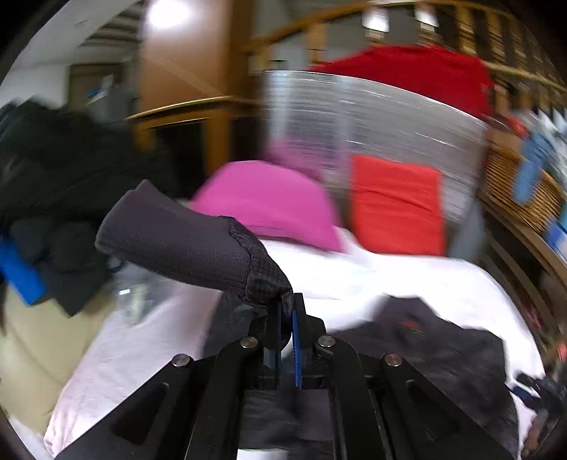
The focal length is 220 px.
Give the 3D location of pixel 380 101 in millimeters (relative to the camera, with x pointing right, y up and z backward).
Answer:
(375, 542, -644)

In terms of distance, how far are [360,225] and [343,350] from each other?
694 mm

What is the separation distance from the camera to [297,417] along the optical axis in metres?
0.228

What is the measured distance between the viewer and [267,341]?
0.080 metres

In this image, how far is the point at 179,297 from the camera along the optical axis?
0.480 m

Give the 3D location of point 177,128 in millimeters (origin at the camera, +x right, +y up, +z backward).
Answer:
(-369, 404, -626)

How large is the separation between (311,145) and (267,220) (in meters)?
0.501

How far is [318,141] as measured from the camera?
2.624ft

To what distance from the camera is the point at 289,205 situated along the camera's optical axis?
50.6cm

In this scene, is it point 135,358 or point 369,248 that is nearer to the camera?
point 135,358

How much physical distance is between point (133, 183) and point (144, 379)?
1.349 feet

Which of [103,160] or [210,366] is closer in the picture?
[210,366]

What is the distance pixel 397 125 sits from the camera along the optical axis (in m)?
0.679

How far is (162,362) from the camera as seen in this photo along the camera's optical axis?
32.1 cm

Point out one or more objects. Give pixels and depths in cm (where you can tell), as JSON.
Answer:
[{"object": "pink cushion", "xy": [269, 205], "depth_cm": 49.6}, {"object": "red cushion", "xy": [393, 201], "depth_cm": 70.7}, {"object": "beige sofa", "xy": [27, 354]}, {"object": "silver foil panel", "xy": [371, 117], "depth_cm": 69.0}]

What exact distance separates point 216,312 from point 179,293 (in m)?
0.129

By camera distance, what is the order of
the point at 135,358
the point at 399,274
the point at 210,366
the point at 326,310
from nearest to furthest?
the point at 210,366 < the point at 135,358 < the point at 326,310 < the point at 399,274

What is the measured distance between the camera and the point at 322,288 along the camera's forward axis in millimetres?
507
